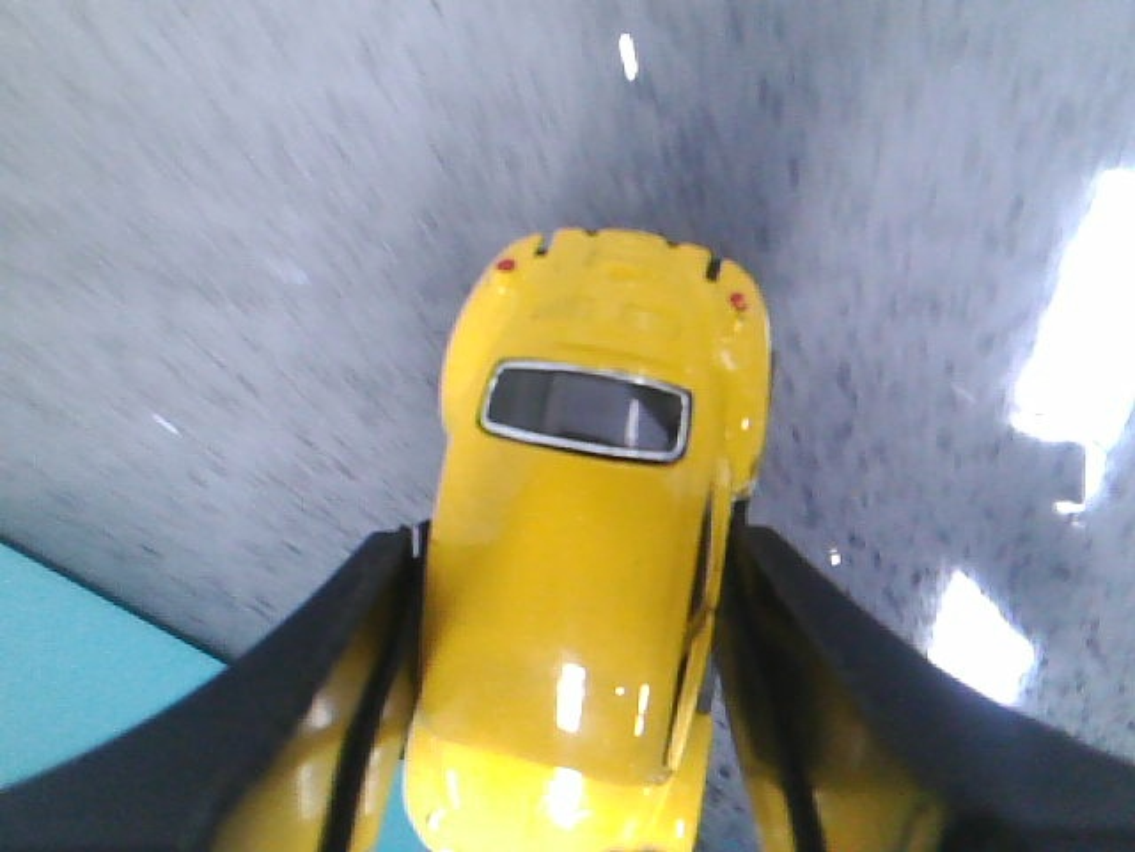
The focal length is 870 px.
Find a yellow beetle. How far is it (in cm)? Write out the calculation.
Position in the image: (605, 380)
Endpoints: (431, 530), (722, 558)
Apparent span = √((722 − 431)² + (558 − 530)²) = 292 px
Actual span ≈ 3.8 cm
Distance from the camera = focal length × actual span / apparent span = 870 × 3.8 / 292 = 11.3 cm
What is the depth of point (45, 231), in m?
0.250
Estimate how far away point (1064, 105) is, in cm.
16.2
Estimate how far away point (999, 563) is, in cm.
17.6
